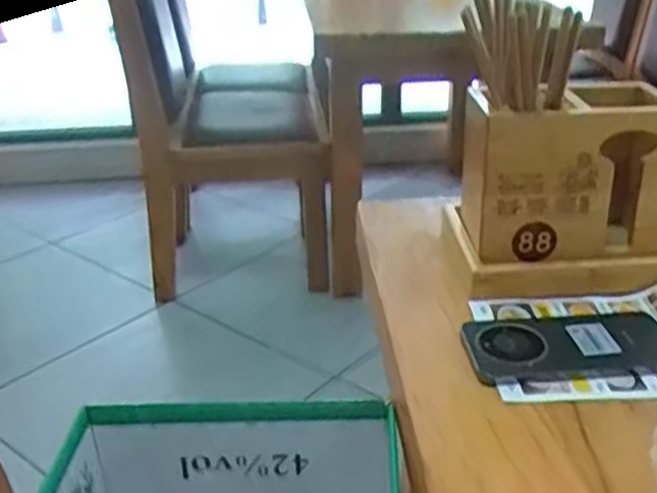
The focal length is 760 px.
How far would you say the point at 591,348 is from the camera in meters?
0.570

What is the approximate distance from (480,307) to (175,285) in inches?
60.27

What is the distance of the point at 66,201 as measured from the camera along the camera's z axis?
7.115 feet

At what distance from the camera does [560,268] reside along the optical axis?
0.652 metres

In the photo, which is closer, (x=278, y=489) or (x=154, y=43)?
(x=278, y=489)

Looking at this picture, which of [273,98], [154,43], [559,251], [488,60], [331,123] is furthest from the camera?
[273,98]

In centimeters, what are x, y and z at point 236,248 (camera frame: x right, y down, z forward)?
(-25.8, 0.4, 216.7)

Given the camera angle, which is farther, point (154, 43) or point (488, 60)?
point (154, 43)

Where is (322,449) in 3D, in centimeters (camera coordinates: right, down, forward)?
(-0.5, 16.8, 63.0)

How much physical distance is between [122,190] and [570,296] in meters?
1.826

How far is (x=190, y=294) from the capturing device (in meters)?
2.094

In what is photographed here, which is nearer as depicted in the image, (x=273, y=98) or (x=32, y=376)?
(x=32, y=376)

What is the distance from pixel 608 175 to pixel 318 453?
33.8 centimetres

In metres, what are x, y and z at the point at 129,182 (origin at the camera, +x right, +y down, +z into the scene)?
(-0.585, -0.188, 2.276)

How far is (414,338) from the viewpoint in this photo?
1.951ft

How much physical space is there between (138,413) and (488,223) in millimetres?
328

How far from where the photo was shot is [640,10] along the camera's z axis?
2.496 meters

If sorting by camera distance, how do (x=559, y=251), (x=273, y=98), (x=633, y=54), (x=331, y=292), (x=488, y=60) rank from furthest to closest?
(x=633, y=54) > (x=273, y=98) > (x=331, y=292) > (x=559, y=251) > (x=488, y=60)

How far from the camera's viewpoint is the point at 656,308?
0.636 metres

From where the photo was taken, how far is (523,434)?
0.507m

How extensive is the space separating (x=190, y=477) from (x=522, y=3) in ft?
1.511

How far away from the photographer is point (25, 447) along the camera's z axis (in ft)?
6.441

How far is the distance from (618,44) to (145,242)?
170.2 cm
